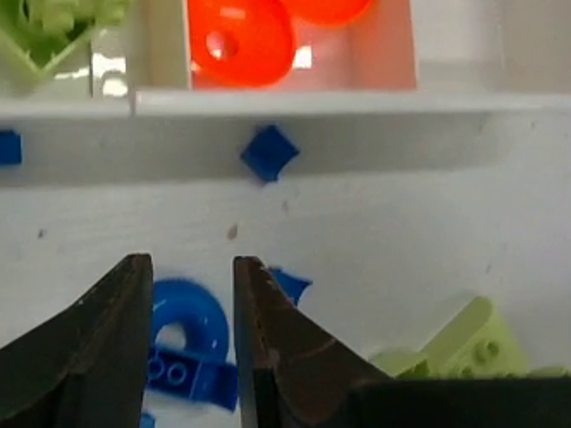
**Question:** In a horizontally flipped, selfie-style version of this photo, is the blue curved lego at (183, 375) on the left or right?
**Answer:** right

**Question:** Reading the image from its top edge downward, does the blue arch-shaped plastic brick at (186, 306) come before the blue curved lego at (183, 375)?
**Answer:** yes

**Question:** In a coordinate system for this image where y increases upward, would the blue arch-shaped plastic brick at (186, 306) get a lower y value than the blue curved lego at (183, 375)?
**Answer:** no

